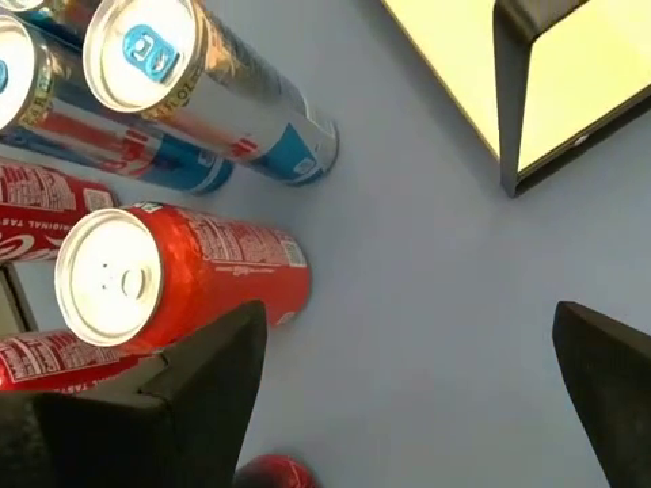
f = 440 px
Prompt: When you look at this picture and think about how far things are from the camera, which would you say is nearer, the spot at (516, 44) or the spot at (170, 141)?
Response: spot at (516, 44)

Prompt: Please tell me the depth of the spot at (530, 133) as seen from the camera. (Unit: centimeters) Round it. Digits only.
Response: 19

Prompt: distance camera the spot at (202, 76)
(Unit: centimeters) Round it. Digits only.
Response: 16

Prompt: Which is nearest the camera out of the spot at (608, 377) and the spot at (381, 418)?
Response: spot at (608, 377)

